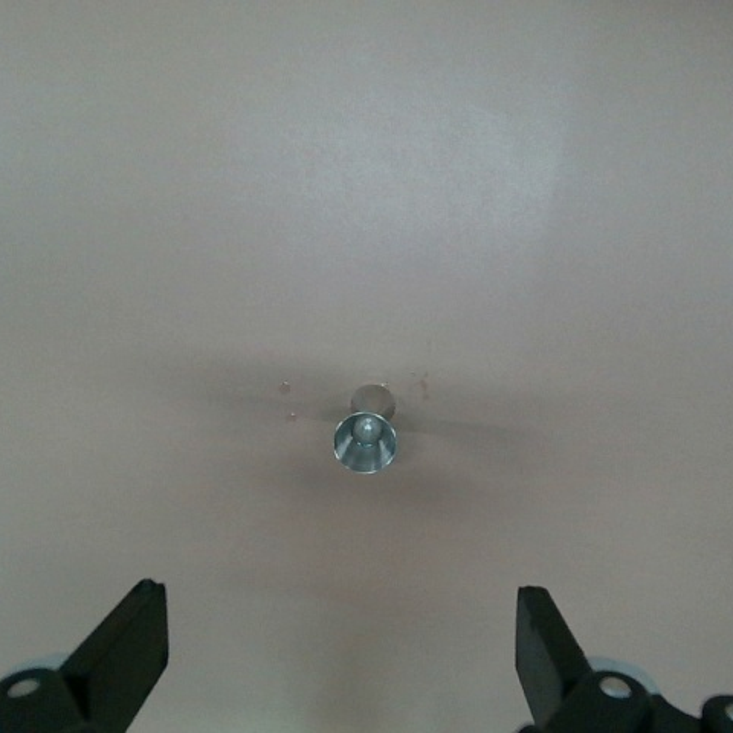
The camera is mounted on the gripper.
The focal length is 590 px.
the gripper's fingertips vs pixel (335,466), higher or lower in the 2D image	lower
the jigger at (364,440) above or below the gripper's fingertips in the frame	above
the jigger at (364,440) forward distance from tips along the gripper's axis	29.9 cm
